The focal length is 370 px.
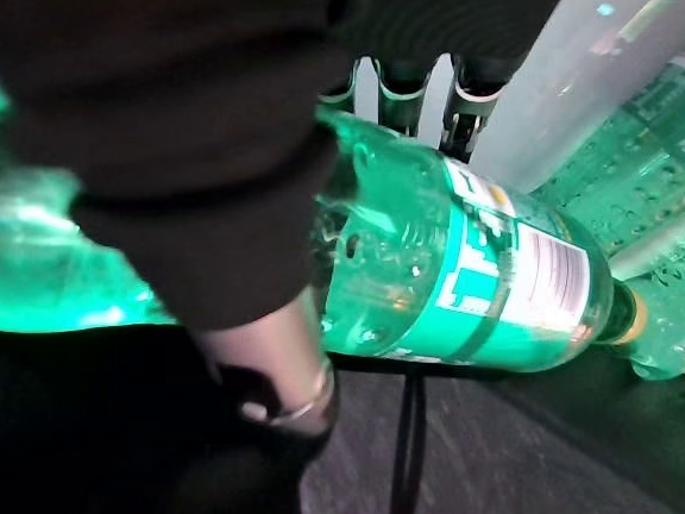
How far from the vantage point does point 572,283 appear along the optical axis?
12.9cm

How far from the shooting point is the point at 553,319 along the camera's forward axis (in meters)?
0.128

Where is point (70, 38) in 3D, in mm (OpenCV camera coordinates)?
(-29, -23, 40)

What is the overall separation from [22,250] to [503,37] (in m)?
0.100

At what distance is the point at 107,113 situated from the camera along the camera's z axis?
0.148ft

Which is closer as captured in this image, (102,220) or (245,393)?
(102,220)

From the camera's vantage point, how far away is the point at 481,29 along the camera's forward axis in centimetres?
6.6

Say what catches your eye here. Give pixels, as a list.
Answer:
- label (475,268)

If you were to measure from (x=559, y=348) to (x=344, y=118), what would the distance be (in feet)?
0.356

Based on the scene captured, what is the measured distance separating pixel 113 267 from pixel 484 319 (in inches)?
3.98

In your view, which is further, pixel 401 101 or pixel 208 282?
pixel 401 101

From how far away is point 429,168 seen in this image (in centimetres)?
11.0

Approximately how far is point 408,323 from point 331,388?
0.028 metres

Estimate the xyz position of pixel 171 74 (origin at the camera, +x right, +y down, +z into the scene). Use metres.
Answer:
(-0.020, -0.021, 0.045)

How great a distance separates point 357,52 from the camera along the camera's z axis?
0.064 meters

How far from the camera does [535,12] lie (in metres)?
0.065

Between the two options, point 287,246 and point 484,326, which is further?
point 484,326

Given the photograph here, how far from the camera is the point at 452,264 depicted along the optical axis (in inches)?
4.12
